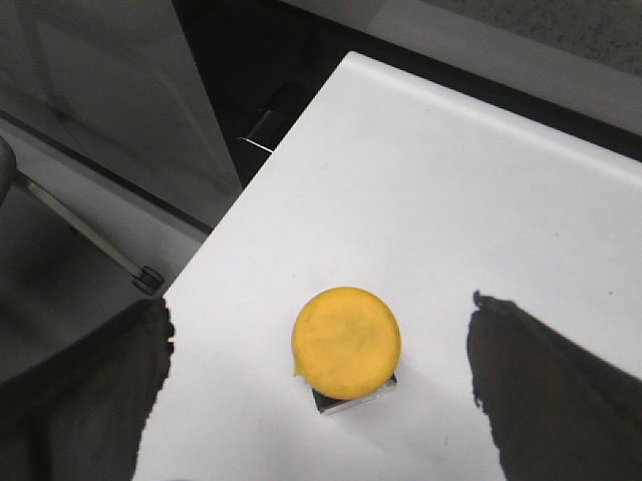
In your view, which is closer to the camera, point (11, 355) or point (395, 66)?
point (395, 66)

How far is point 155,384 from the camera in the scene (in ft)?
0.348

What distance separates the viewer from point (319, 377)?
6.46 inches

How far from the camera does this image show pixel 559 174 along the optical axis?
28.0 cm

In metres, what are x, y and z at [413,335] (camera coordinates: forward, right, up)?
(0.242, 0.045, -0.058)

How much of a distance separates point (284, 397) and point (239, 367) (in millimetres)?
26

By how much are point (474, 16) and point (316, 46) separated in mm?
136

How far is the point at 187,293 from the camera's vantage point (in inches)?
10.18

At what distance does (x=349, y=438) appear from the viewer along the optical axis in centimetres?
22.2

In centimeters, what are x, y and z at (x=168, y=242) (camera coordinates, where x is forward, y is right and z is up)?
(109.0, -34.0, -5.3)

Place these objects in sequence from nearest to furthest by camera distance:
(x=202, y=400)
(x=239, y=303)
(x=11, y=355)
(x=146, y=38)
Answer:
(x=202, y=400)
(x=239, y=303)
(x=146, y=38)
(x=11, y=355)

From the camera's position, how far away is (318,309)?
175 millimetres

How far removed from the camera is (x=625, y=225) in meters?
0.263

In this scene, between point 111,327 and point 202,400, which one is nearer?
point 111,327

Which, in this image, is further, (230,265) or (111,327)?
(230,265)

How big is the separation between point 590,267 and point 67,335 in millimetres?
1017

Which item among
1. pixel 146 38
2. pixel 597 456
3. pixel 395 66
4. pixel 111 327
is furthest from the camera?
pixel 146 38

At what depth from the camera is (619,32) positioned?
0.224 meters

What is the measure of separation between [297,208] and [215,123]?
33.2 cm

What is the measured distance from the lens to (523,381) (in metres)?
0.092

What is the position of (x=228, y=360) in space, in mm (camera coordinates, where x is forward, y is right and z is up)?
(241, -46, -69)

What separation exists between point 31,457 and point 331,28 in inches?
12.73

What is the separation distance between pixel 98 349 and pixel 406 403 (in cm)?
17.4
